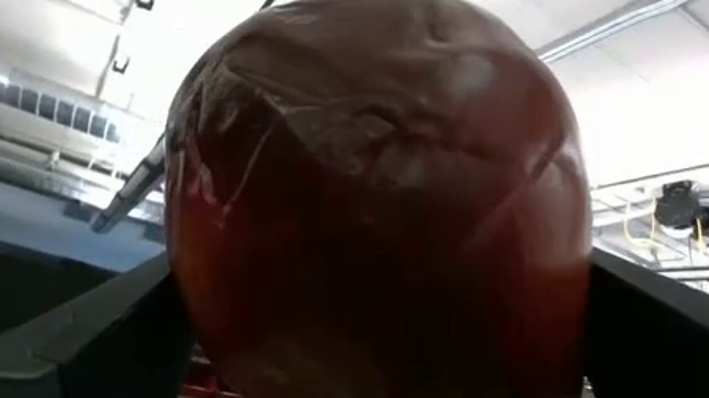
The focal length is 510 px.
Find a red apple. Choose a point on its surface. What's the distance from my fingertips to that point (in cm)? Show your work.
Where the fingertips would meet: at (374, 258), depth ≈ 10.9 cm
Red apple: at (378, 197), depth ≈ 7.1 cm
Ahead = object depth − fingertip depth = 7.1 − 10.9 = -3.8 cm
Right of the fingertips ≈ -0.3 cm
Down from the fingertips ≈ -1.5 cm
Distance = √(ahead² + right² + down²) = √((-3.8)² + (-0.3)² + (-1.5)²) = 4.1 cm
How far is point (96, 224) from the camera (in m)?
4.830
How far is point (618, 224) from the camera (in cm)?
399.5
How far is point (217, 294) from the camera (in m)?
0.077
